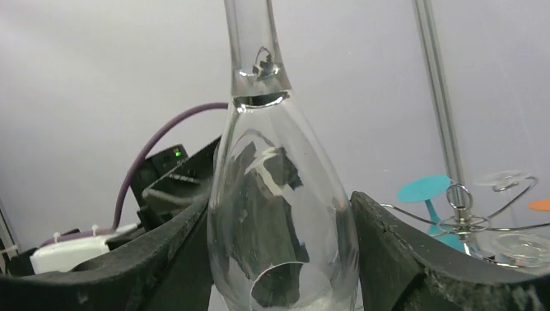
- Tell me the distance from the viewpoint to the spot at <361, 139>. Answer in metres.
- 0.873m
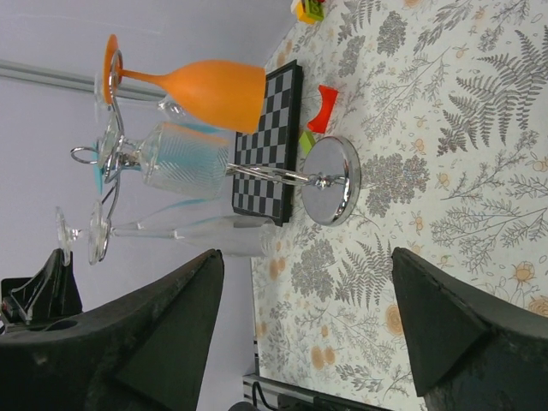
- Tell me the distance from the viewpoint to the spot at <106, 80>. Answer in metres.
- 0.401m
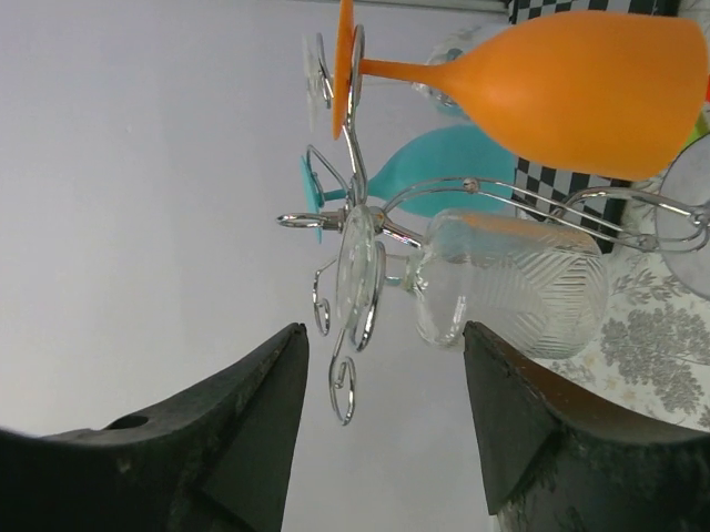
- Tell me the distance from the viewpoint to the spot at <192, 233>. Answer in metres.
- 0.756m
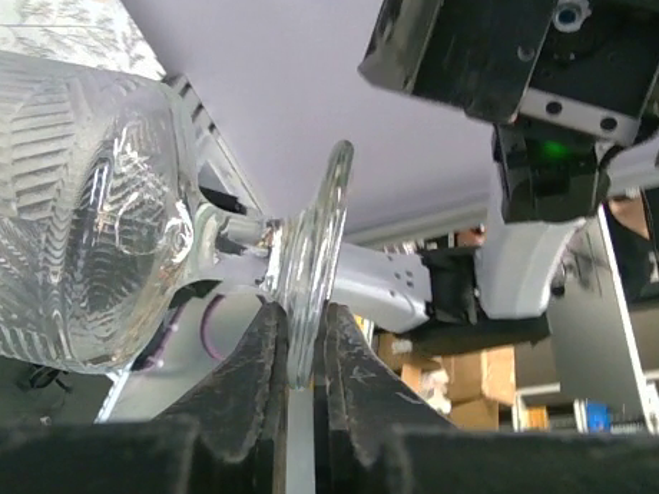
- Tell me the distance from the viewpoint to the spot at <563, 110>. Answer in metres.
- 0.225m
